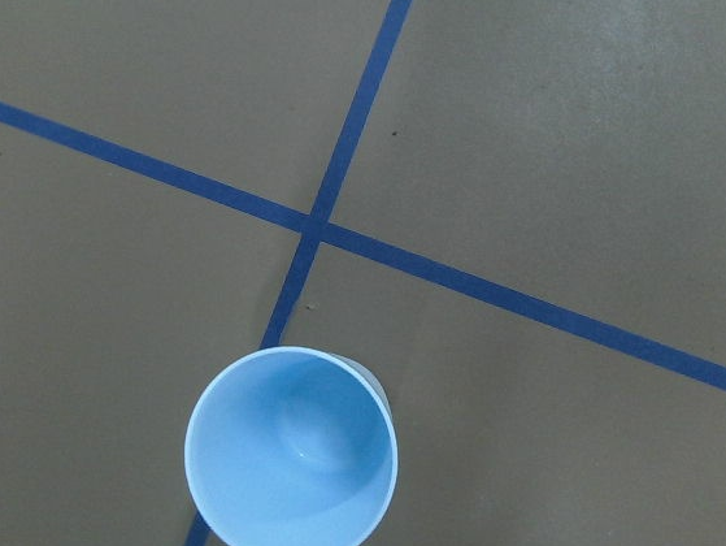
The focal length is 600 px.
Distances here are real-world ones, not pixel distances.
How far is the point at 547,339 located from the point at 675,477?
8.5cm

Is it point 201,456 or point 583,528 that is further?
point 583,528

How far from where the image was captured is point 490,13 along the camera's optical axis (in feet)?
0.95

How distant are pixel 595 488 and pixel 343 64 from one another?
9.31 inches

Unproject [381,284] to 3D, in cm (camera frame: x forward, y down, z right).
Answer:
(29.3, 0.5, 0.9)

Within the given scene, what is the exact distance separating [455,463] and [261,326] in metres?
0.12

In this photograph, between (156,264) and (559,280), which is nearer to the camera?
(559,280)

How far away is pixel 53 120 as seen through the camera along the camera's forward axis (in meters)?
0.32

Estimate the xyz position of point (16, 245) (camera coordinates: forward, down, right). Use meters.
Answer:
(0.320, -0.015, -0.184)

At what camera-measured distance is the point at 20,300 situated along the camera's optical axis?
0.32 m

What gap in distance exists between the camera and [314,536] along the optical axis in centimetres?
22.6

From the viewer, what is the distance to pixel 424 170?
0.29 meters

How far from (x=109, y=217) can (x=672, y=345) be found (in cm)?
28.4

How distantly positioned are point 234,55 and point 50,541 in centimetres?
26.9

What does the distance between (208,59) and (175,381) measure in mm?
165

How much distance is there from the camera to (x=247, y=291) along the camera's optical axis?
0.991ft

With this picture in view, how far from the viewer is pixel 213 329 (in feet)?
1.00

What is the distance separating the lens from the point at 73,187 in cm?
31.7

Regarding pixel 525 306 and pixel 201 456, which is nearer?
pixel 201 456

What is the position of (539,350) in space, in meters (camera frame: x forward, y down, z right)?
(0.282, 0.037, 0.084)

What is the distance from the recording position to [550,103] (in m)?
0.28
